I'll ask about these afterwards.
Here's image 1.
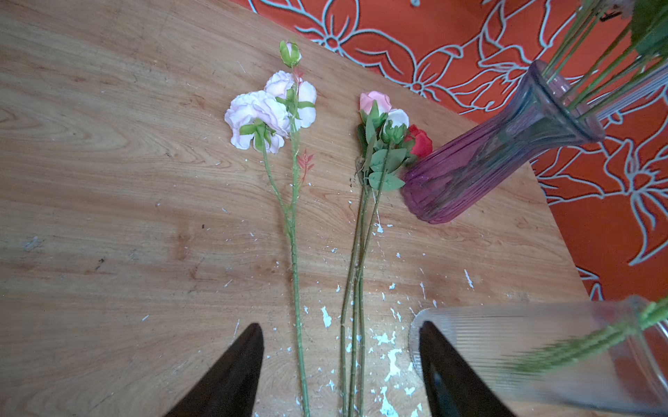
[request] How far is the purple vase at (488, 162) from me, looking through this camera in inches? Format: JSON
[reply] {"estimate_in": 11.4}
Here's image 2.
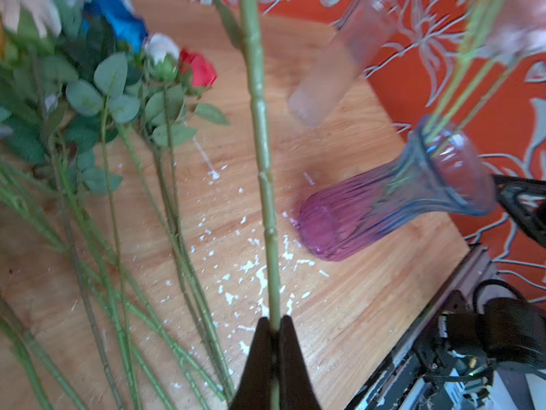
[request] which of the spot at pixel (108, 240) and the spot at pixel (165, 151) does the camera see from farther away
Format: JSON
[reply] {"estimate": "spot at pixel (165, 151)"}
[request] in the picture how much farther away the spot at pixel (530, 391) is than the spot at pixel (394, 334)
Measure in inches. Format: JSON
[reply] {"estimate_in": 3.9}
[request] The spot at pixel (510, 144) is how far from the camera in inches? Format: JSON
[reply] {"estimate_in": 20.5}
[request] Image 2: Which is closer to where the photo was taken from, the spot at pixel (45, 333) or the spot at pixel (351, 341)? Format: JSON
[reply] {"estimate": "spot at pixel (45, 333)"}
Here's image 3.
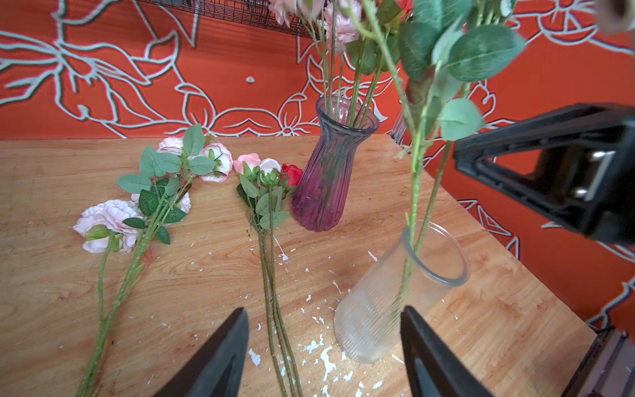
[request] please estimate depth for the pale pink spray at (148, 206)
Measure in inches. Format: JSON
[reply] {"estimate_in": 13.1}
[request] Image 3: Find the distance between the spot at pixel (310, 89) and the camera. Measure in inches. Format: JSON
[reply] {"estimate_in": 25.0}
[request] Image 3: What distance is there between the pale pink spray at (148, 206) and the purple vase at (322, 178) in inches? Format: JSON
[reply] {"estimate_in": 10.6}
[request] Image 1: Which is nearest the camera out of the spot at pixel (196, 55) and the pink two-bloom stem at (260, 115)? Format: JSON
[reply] {"estimate": "pink two-bloom stem at (260, 115)"}
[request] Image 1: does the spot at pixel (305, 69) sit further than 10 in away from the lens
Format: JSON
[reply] {"estimate": true}
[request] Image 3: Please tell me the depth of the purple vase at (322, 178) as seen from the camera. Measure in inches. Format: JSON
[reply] {"estimate_in": 14.7}
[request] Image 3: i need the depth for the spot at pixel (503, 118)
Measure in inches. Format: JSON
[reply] {"estimate_in": 23.7}
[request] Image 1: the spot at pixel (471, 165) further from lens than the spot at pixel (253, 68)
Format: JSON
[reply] {"estimate": false}
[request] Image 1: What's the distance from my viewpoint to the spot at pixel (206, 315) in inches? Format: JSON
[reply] {"estimate_in": 8.6}
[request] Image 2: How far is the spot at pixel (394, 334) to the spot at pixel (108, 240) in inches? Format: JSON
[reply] {"estimate_in": 17.3}
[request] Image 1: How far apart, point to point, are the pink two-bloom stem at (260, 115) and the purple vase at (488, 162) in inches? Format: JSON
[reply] {"estimate_in": 11.2}
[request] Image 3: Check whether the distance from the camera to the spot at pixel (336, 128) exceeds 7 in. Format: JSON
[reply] {"estimate": true}
